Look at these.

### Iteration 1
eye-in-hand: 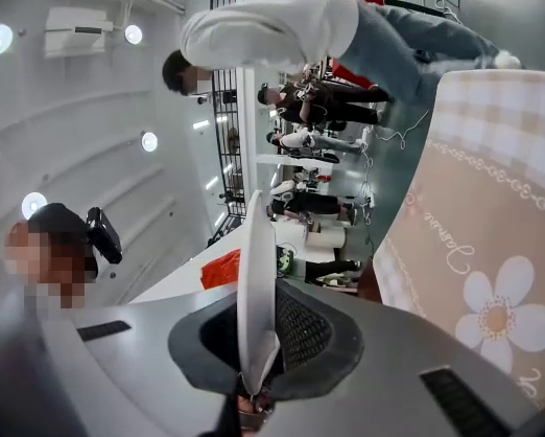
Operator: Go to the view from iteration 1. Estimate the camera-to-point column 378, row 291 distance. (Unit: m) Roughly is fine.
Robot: ~0.8 metres

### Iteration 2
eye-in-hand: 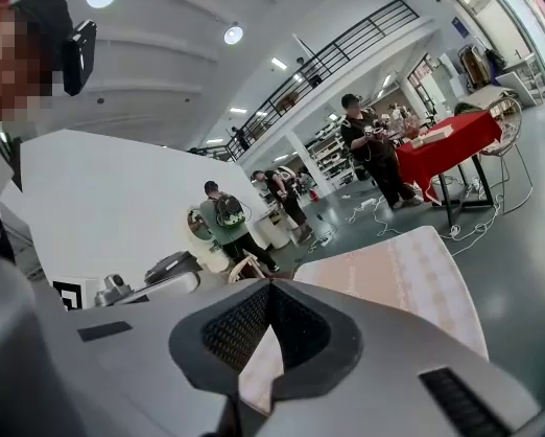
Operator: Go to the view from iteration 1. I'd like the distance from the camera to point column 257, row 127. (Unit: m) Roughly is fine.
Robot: ~4.1 metres
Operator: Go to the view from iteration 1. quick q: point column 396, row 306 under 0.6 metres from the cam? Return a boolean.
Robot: True
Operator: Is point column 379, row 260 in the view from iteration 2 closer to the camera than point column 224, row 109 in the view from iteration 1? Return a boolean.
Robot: True
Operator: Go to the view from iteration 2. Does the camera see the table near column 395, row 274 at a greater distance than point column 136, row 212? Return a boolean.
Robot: False
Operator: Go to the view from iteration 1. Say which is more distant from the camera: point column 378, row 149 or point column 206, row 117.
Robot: Point column 206, row 117
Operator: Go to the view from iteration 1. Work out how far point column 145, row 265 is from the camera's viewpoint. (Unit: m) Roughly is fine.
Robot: ~4.7 metres
